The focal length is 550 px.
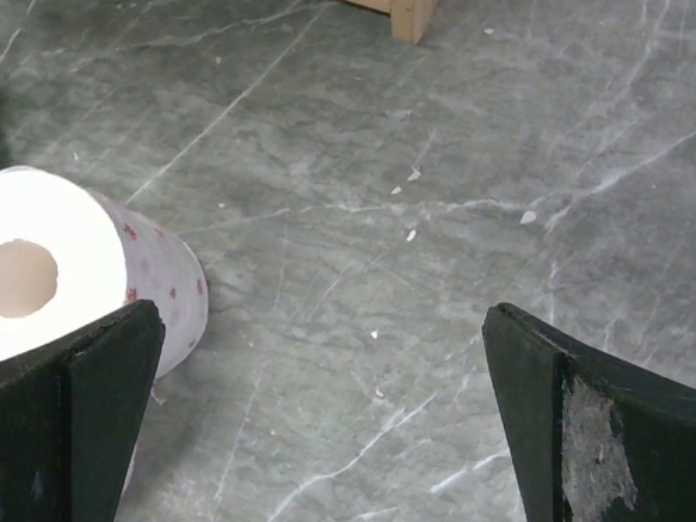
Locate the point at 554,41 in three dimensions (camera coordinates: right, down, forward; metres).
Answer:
(0.141, -0.149, 0.369)

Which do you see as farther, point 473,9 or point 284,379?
point 473,9

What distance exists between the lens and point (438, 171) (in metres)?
0.362

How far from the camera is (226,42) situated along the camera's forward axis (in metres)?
0.392

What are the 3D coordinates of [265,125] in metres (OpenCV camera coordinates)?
(-0.057, -0.094, 0.379)

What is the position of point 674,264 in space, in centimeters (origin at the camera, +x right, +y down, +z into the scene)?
(20.1, 0.2, 33.9)

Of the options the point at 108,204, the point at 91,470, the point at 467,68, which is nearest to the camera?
the point at 91,470

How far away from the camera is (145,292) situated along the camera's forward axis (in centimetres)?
26.5

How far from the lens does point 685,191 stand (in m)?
0.346

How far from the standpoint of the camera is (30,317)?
0.253 metres

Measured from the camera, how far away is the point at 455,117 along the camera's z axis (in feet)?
1.204

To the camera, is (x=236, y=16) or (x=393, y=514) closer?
(x=393, y=514)

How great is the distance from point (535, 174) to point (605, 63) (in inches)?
3.60

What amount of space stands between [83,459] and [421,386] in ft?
0.850

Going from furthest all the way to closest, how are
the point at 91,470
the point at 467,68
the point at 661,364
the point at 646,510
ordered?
the point at 467,68
the point at 661,364
the point at 91,470
the point at 646,510

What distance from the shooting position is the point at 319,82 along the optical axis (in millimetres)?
380

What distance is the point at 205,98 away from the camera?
38.6 centimetres

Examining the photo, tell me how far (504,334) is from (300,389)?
9.14 inches

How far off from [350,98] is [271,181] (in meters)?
0.079

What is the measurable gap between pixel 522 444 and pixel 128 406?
89mm

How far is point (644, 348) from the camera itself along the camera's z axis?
1.093 ft

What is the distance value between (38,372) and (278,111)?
12.33 inches

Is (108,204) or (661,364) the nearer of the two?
(108,204)
